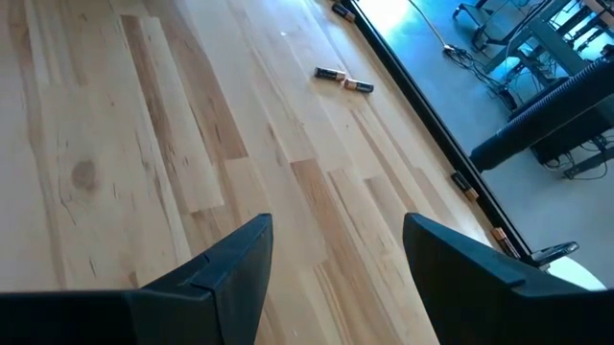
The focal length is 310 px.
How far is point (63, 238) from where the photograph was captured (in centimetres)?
24.0

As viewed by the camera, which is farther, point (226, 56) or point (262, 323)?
point (226, 56)

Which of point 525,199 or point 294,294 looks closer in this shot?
point 294,294

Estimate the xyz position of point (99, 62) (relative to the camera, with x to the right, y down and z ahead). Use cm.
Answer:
(-23.1, -11.9, 33.3)

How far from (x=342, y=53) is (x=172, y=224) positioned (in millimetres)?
400

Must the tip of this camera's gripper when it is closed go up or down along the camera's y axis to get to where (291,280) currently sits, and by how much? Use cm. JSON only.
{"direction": "down", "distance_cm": 8.5}

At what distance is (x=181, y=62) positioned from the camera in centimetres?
38.0

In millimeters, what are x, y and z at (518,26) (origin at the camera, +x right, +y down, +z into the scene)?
(1995, -1419, 2990)

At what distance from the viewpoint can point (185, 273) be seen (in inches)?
2.50

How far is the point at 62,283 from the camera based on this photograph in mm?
226

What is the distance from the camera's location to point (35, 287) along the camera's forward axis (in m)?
0.219

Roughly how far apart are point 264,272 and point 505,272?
61mm

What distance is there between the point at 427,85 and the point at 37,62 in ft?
8.143

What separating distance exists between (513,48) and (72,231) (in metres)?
3.651

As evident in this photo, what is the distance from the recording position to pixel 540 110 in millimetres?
1348

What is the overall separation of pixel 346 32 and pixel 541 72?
3.037 metres

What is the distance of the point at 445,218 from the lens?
1.399 feet

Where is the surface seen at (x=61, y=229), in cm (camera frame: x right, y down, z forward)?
(-19.8, 4.5, 24.2)

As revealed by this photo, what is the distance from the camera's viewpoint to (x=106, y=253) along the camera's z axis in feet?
0.808

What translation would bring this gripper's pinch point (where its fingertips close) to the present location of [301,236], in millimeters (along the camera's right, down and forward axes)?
(-22, 48, 216)

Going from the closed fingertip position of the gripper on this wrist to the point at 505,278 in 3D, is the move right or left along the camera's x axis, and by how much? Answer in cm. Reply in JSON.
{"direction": "right", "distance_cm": 2.8}

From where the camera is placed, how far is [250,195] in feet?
1.069

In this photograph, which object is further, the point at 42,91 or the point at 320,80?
the point at 320,80

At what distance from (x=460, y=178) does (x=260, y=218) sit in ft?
1.449

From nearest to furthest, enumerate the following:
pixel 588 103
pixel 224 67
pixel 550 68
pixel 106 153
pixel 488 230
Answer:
1. pixel 106 153
2. pixel 224 67
3. pixel 488 230
4. pixel 588 103
5. pixel 550 68

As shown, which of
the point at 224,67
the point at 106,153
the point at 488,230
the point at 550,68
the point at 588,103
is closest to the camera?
the point at 106,153

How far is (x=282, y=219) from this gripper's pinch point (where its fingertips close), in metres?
0.223
